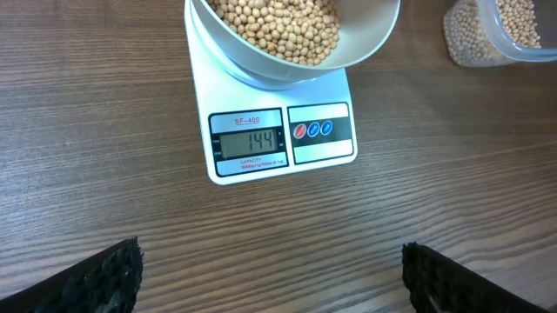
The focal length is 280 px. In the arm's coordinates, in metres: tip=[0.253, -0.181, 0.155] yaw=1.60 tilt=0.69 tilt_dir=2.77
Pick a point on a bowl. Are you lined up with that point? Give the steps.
Bowl: at (370, 45)
Spot straight below the gripper: (221, 224)
Error right in the image ~ 0.094 m
Error up in the image ~ 0.137 m
Image right, in the arm's axes = (cos(yaw), sin(yaw)) = (cos(1.60), sin(1.60)) = (-0.029, 1.000)
Image up, in the arm's axes = (-sin(yaw), cos(yaw)) = (-1.000, -0.029)
Move = error right * image right + error up * image up = 0.094 * (-0.029, 1.000) + 0.137 * (-1.000, -0.029) = (-0.140, 0.090) m
New position = tip + move = (0.253, -0.181) + (-0.140, 0.090) = (0.113, -0.091) m
Distance to move = sqrt((-0.140)**2 + 0.090**2) = 0.166 m
Lined up (within 0.02 m)? 0.166 >= 0.02, so no
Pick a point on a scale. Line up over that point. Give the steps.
Scale: at (260, 174)
Spot straight below the gripper: (221, 224)
Error right in the image ~ 0.031 m
Error up in the image ~ 0.045 m
Image right, in the arm's axes = (cos(yaw), sin(yaw)) = (cos(1.60), sin(1.60)) = (-0.029, 1.000)
Image up, in the arm's axes = (-sin(yaw), cos(yaw)) = (-1.000, -0.029)
Move = error right * image right + error up * image up = 0.031 * (-0.029, 1.000) + 0.045 * (-1.000, -0.029) = (-0.046, 0.030) m
New position = tip + move = (0.253, -0.181) + (-0.046, 0.030) = (0.207, -0.151) m
Distance to move = sqrt((-0.046)**2 + 0.030**2) = 0.055 m
Already lined up (within 0.02 m)? 0.055 >= 0.02, so no
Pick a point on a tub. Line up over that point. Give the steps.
Tub: at (499, 35)
Spot straight below the gripper: (221, 224)
Error right in the image ~ 0.279 m
Error up in the image ~ 0.200 m
Image right, in the arm's axes = (cos(yaw), sin(yaw)) = (cos(1.60), sin(1.60)) = (-0.029, 1.000)
Image up, in the arm's axes = (-sin(yaw), cos(yaw)) = (-1.000, -0.029)
Move = error right * image right + error up * image up = 0.279 * (-0.029, 1.000) + 0.200 * (-1.000, -0.029) = (-0.208, 0.273) m
New position = tip + move = (0.253, -0.181) + (-0.208, 0.273) = (0.045, 0.092) m
Distance to move = sqrt((-0.208)**2 + 0.273**2) = 0.343 m
Already lined up (within 0.02 m)? 0.343 >= 0.02, so no
